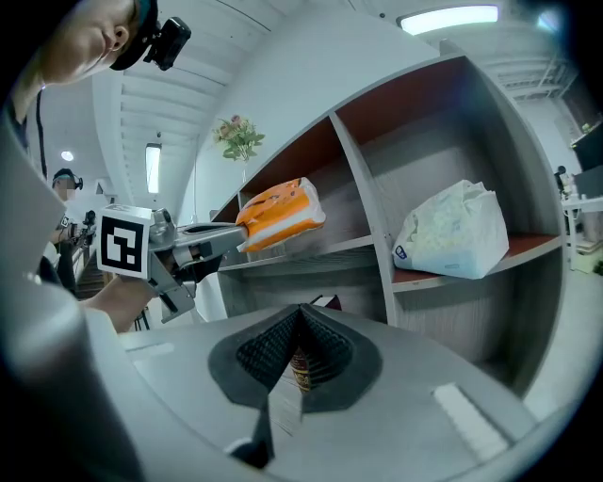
Which has the larger depth value, the pack at <277, 216> or the point at <254, 268>? the point at <254, 268>
Which has the larger depth value, the point at <335, 200> or the point at <271, 131>? the point at <271, 131>
Which has the larger depth value, the point at <359, 245> or the point at <217, 128>? the point at <217, 128>
